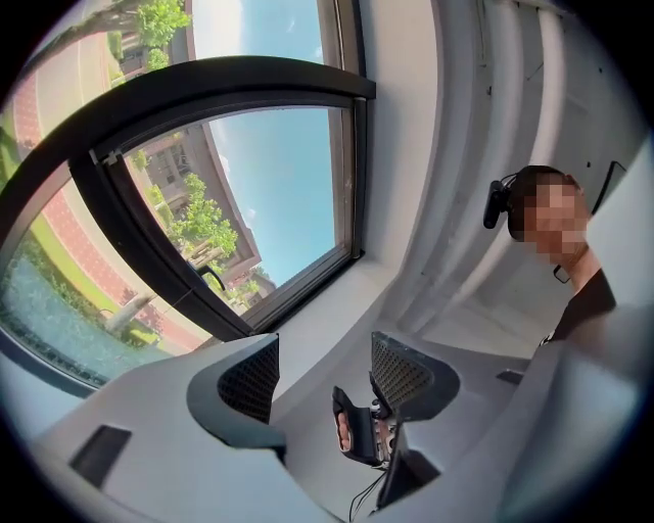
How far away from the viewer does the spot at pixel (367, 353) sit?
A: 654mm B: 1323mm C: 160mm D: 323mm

B

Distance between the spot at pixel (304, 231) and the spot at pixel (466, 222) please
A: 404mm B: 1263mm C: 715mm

C

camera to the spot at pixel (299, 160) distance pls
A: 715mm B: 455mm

B

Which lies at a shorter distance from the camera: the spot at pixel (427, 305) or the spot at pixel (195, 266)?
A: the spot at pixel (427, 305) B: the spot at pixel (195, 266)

B

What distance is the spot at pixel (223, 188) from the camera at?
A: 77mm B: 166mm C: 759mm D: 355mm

D

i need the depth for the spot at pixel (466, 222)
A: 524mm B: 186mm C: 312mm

A

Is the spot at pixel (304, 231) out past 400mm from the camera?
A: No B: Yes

B

